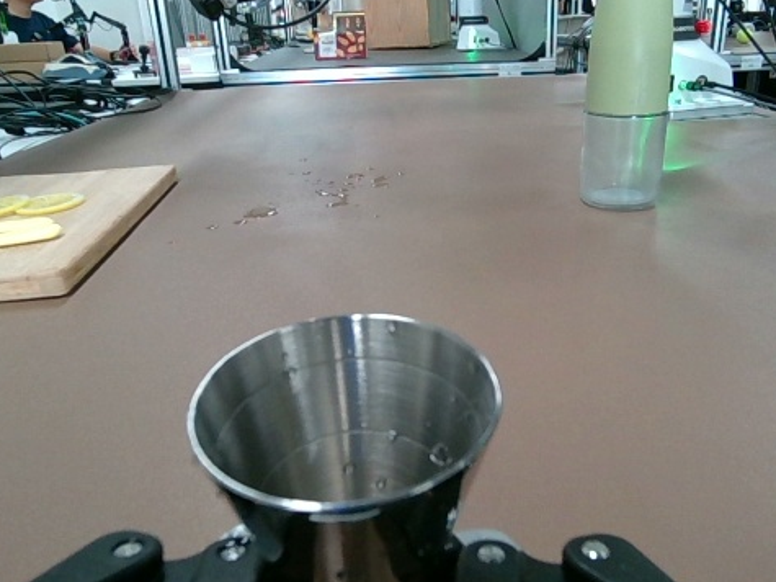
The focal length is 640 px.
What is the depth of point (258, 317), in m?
0.390
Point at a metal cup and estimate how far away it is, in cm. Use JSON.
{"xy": [338, 429], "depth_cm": 13.0}
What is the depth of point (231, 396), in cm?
11.5
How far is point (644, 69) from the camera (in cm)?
53.5
